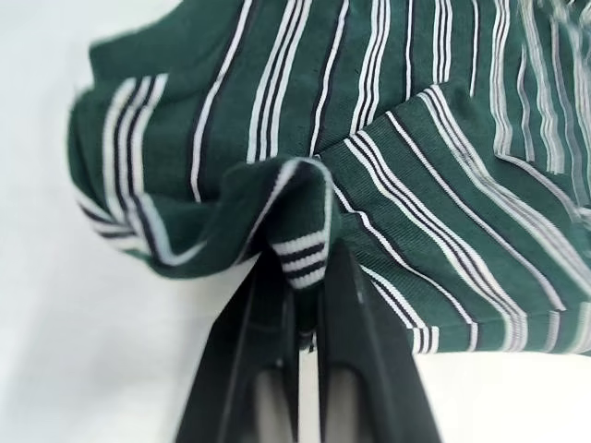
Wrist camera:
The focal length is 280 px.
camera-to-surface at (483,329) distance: 0.11 metres.
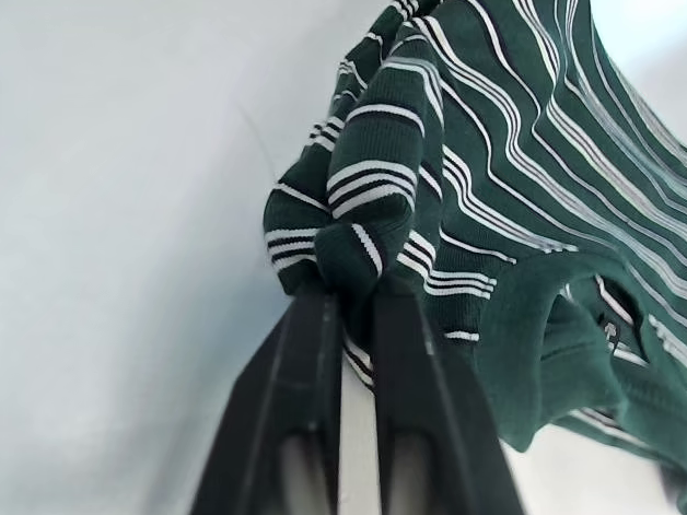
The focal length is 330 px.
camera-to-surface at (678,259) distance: 0.22 metres.
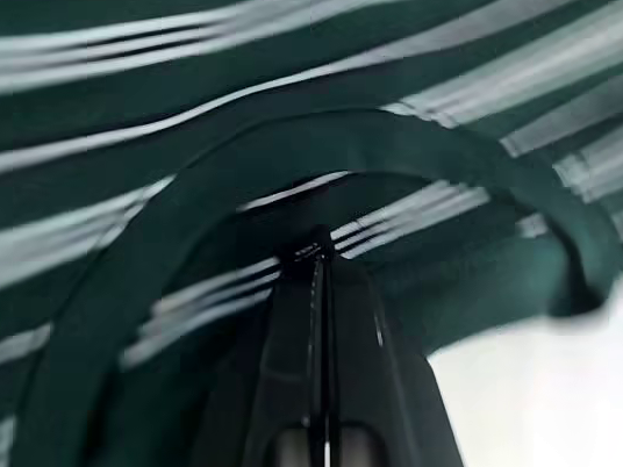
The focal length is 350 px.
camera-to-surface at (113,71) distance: 0.10 metres.
